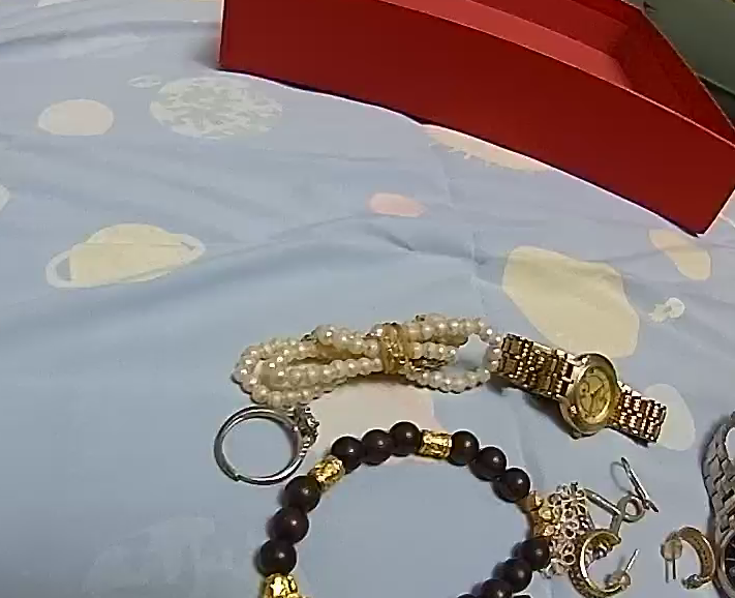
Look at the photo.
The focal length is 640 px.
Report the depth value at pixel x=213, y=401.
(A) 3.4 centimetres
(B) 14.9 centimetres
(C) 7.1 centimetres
(B) 14.9 centimetres
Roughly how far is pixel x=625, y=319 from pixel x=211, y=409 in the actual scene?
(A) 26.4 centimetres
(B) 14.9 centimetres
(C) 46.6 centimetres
(B) 14.9 centimetres
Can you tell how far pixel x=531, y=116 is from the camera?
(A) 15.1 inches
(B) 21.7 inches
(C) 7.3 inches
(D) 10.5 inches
(D) 10.5 inches
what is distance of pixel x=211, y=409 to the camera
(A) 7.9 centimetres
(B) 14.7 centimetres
(B) 14.7 centimetres
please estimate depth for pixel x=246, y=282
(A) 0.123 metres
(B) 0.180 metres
(B) 0.180 metres
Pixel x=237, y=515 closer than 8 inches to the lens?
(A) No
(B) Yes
(B) Yes
